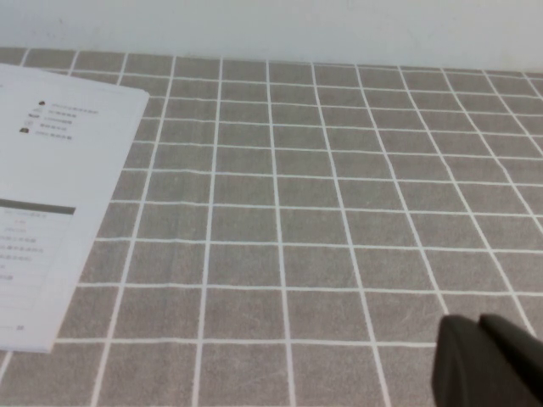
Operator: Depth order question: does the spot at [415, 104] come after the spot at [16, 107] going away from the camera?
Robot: Yes.
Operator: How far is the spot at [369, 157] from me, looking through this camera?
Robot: 448 millimeters.
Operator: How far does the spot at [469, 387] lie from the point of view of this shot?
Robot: 89 millimeters.
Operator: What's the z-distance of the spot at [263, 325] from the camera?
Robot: 303 millimeters.
